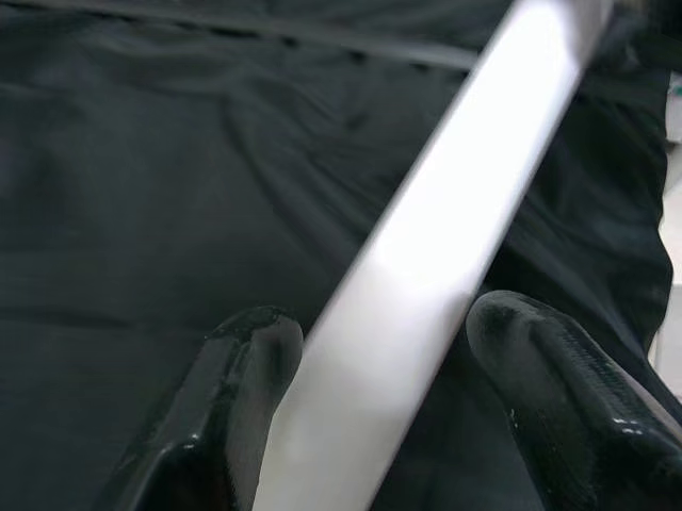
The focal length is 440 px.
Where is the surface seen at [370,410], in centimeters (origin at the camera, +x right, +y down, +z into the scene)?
(0.5, 3.6, 10.3)

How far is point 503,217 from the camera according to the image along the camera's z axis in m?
0.131

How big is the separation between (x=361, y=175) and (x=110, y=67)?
0.487 feet

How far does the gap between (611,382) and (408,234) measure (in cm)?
6.9

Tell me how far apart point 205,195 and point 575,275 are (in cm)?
14.0

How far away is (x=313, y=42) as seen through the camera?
0.210 m

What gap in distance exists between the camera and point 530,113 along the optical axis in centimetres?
14.3

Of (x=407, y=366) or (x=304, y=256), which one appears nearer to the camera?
(x=407, y=366)

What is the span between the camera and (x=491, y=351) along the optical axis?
9.3 centimetres

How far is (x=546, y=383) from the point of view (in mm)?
70

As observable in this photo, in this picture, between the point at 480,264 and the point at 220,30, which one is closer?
the point at 480,264

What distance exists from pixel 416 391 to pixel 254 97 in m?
0.151

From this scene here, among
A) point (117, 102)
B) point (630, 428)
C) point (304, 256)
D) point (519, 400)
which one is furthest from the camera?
point (117, 102)

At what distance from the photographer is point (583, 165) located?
17.0 centimetres

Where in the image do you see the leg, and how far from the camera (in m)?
(426, 244), 0.122 m

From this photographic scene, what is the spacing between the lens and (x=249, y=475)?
71 mm

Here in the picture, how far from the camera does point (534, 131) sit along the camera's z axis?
0.462 feet

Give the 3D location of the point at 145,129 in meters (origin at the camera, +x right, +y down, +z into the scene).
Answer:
(-0.092, -0.058, 0.192)
